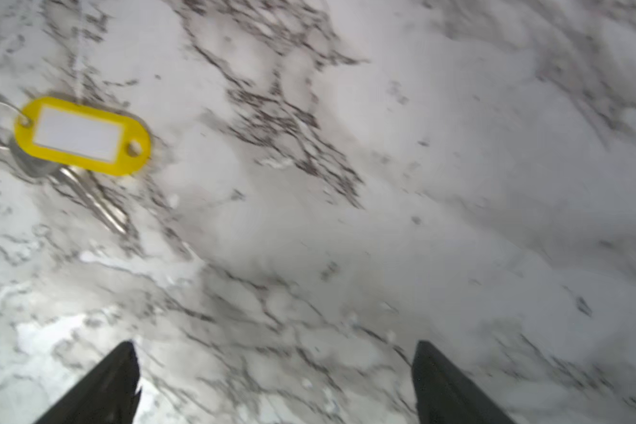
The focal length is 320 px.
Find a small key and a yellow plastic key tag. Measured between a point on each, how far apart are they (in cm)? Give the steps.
Small key: at (73, 176), depth: about 12.6 cm
Yellow plastic key tag: at (99, 140), depth: about 12.5 cm
Offset in the image plane: about 1.7 cm
Depth offset = 12.6 - 12.5 = 0.1 cm
Distance = sqrt(offset in the image plane^2 + depth offset^2) = sqrt(1.7^2 + 0.1^2) = 1.7 cm
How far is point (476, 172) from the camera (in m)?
0.141
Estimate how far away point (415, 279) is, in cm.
13.7
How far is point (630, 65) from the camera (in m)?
0.150
